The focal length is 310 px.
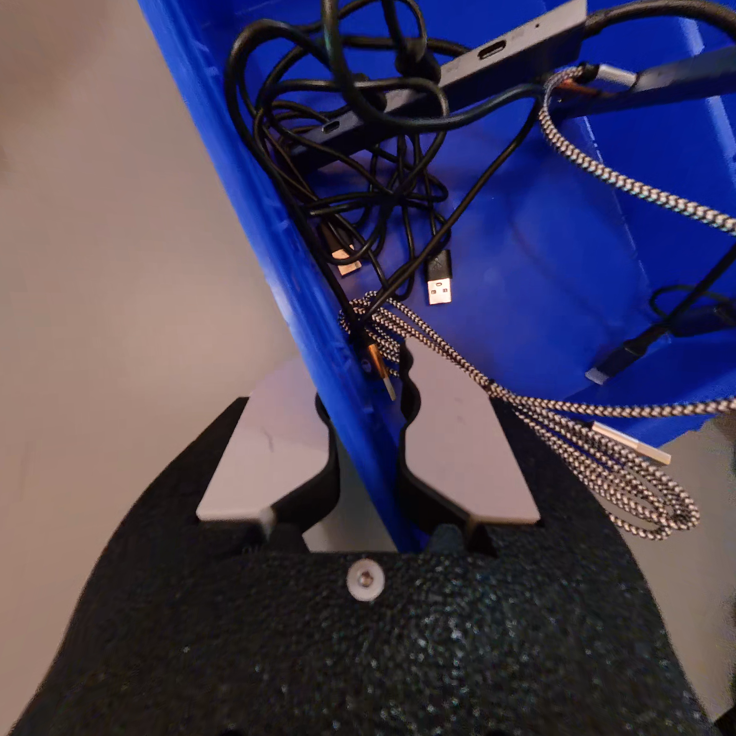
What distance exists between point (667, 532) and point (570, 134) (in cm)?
19.8

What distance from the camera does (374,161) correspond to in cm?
15.4

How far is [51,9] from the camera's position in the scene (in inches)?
5.91

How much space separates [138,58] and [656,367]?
310 millimetres

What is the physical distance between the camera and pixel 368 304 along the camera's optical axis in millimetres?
155

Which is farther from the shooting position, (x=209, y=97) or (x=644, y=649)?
(x=209, y=97)

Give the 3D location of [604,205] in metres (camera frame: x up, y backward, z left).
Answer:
(0.092, -0.174, -0.133)

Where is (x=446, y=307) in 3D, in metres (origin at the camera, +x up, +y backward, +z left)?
(0.034, -0.172, -0.044)

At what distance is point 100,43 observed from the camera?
0.15m

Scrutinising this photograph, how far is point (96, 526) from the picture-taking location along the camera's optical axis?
163 millimetres

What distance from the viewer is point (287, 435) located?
0.262 ft

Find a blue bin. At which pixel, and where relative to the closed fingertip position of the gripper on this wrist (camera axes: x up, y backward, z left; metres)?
[557,278], offset (0.040, -0.031, -0.107)

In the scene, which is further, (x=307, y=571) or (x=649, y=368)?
(x=649, y=368)

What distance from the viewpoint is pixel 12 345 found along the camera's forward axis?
15.5 centimetres

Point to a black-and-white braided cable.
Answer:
(597, 458)

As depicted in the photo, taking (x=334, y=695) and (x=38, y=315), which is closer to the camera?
(x=334, y=695)

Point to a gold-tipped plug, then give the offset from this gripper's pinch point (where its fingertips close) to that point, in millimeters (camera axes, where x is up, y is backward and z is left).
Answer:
(378, 366), offset (-10, -1, -5)

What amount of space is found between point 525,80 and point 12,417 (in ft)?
0.91

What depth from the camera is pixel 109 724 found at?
0.04m

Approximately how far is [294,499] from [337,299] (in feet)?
0.32
